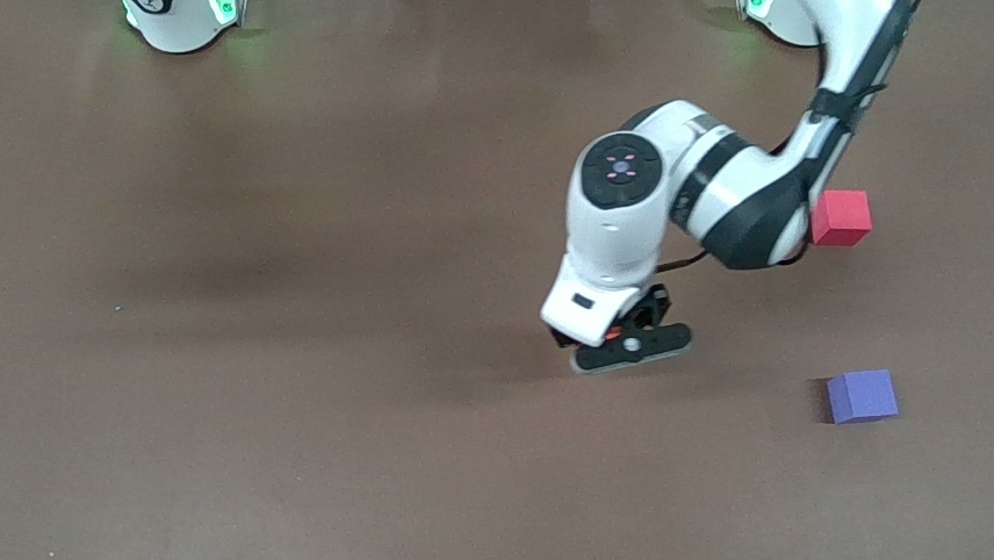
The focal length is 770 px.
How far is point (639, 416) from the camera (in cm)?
106.3
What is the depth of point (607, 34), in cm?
128.9
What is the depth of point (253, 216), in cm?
118.5
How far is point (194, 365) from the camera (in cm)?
110.3
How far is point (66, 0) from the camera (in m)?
1.336
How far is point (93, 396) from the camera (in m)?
1.088
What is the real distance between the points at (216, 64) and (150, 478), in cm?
67.2
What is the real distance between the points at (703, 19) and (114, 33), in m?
1.002
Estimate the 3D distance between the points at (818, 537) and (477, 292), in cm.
56.5
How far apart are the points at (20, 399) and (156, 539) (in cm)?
29.3
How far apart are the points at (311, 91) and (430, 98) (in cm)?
19.7
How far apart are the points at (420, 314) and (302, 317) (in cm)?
17.4
